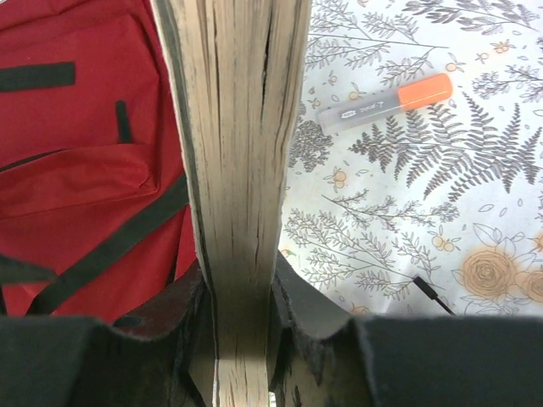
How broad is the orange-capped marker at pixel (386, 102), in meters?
0.026m
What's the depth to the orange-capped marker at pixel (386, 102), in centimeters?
34.1cm
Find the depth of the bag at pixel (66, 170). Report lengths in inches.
14.7in
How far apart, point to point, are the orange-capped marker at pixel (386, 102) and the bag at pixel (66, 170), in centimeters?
32.1cm
